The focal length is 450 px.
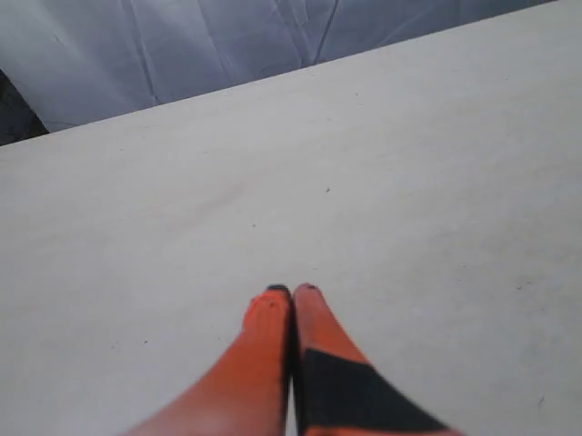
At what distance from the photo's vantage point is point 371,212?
0.428 metres

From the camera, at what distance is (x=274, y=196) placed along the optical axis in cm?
46.3

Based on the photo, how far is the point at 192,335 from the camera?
375 millimetres

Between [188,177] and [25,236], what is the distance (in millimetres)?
184

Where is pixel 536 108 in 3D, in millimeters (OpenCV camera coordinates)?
(263, -95, 480)

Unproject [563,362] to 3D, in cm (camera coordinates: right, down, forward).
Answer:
(18.9, 11.4, 31.1)

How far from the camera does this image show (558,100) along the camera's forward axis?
0.482m

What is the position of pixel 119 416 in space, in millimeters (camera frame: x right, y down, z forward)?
(-128, 165, 341)

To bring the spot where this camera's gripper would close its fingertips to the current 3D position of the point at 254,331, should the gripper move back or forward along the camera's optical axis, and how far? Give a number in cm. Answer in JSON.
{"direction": "back", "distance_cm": 3.0}

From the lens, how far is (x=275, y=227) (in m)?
0.435

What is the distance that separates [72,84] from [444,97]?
1.748 feet

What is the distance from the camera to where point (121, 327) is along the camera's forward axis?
393 mm

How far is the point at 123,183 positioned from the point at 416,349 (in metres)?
0.363

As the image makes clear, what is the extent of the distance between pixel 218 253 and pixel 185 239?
4.2 centimetres

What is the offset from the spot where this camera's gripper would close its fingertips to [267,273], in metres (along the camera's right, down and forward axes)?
(-0.021, 0.037, 0.282)

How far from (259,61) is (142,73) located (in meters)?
0.183

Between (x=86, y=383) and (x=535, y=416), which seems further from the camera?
(x=86, y=383)

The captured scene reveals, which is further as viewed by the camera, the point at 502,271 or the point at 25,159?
the point at 25,159

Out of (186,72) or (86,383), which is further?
(186,72)

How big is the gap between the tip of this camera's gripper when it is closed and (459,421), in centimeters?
24.0

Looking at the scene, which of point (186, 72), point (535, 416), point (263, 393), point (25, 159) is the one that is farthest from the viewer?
point (186, 72)

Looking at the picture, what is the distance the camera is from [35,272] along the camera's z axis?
45.1 cm

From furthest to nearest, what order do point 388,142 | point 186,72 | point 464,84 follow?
point 186,72 → point 464,84 → point 388,142

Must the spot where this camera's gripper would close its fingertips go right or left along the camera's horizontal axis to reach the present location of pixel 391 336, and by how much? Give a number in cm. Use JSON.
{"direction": "right", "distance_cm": 7.7}

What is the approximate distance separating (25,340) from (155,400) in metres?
0.146

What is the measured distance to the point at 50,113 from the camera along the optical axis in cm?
70.6

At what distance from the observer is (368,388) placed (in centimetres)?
7.2
